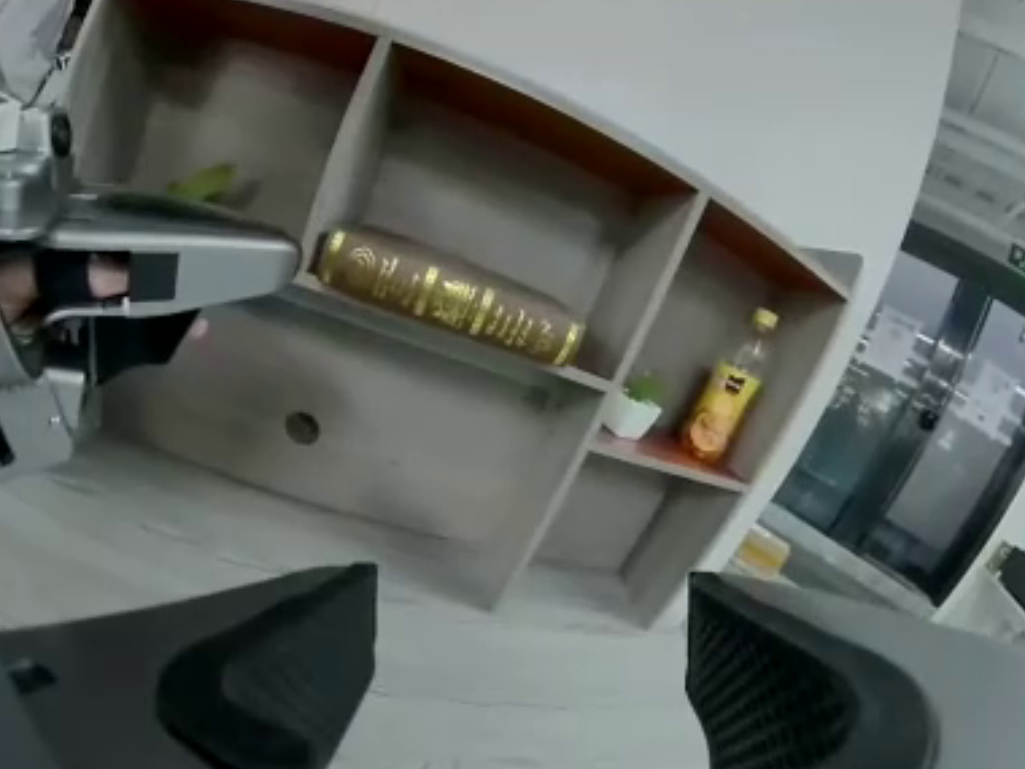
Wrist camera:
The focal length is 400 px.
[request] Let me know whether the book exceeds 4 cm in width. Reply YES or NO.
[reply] YES
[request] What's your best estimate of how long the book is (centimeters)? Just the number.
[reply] 22.7
